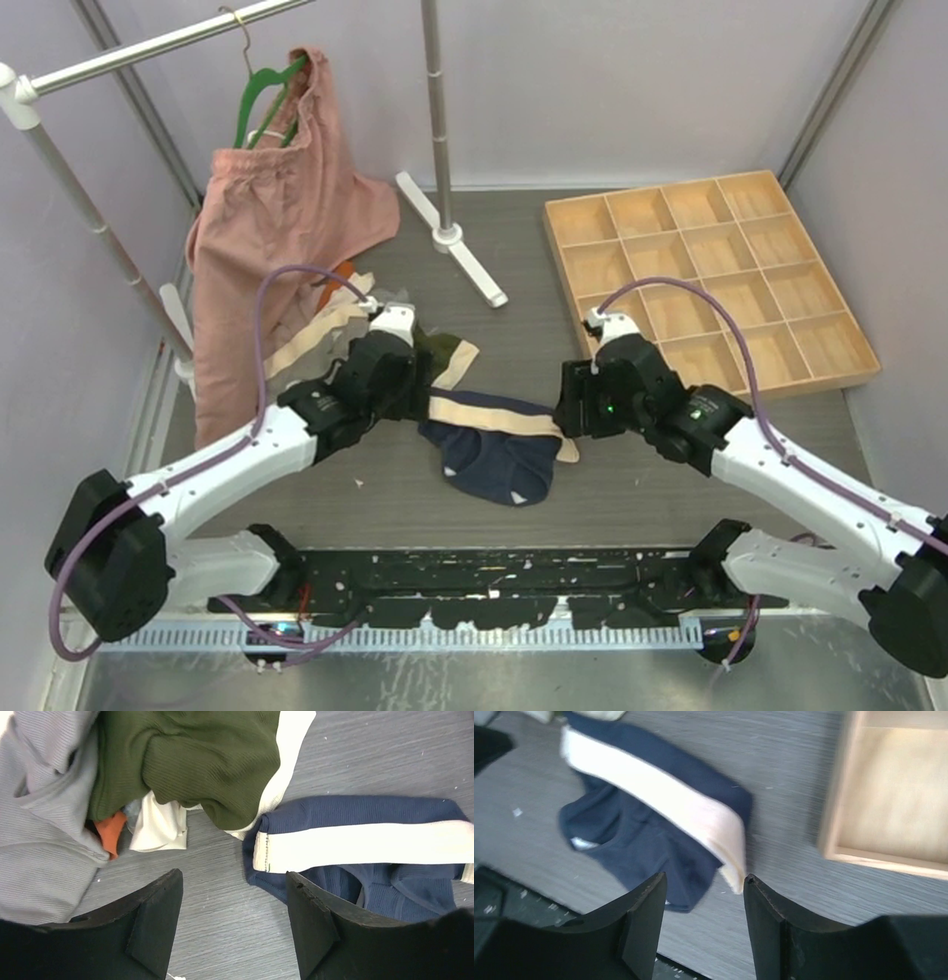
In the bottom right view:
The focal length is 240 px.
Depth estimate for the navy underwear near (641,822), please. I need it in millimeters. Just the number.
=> 274
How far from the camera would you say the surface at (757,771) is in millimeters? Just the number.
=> 238
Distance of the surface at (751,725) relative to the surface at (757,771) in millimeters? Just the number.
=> 45
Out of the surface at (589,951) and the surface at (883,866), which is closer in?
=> surface at (589,951)
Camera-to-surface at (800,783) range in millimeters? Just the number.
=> 229
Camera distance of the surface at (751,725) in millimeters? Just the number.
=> 234
